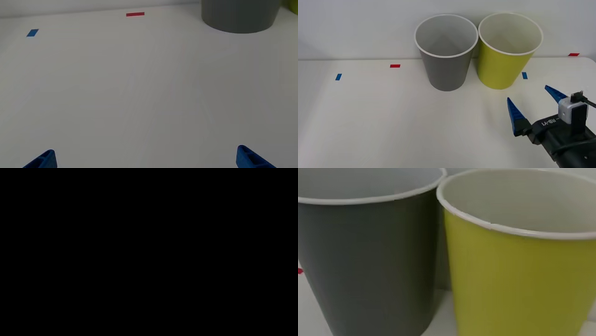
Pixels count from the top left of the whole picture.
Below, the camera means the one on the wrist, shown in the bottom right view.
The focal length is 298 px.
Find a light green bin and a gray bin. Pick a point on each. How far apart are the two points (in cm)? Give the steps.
Light green bin: at (531, 295), depth ≈ 27.2 cm
Gray bin: at (370, 258), depth ≈ 31.6 cm
Gap across the image ≈ 16.8 cm
Depth gap = 31.6 - 27.2 = 4.4 cm
Straight-line distance = √(gap across the image² + depth gap²) = √(16.8² + 4.4²) = 17.4 cm
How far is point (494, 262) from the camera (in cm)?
25.9
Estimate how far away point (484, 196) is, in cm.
39.1
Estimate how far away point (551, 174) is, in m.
0.385
